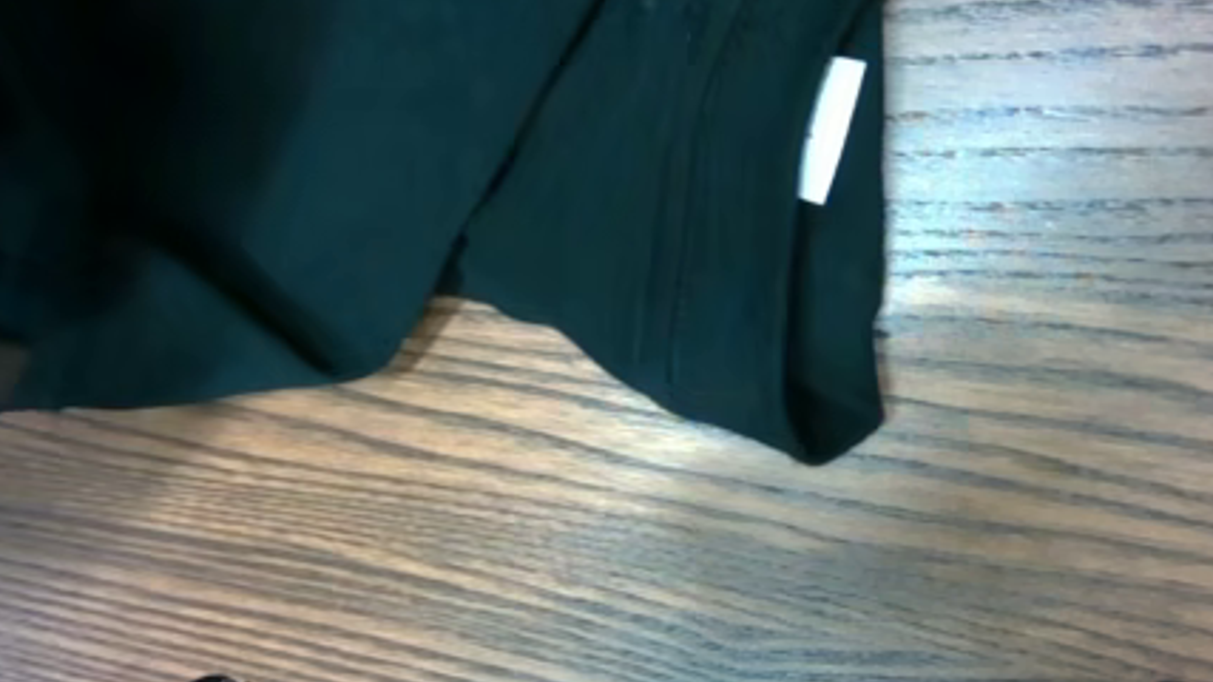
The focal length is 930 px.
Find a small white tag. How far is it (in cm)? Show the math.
Pixel: (830, 120)
Edge pixels: (809, 199), (848, 60)
Size in the image = sqrt((848 - 809)^2 + (199 - 60)^2) = 144 px
Real size: about 2.8 cm
Distance = focal length * real size / size in the image = 930 * 2.8 / 144 = 18.1 cm
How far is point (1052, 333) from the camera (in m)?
0.173
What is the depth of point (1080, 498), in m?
0.174
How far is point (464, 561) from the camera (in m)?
0.206
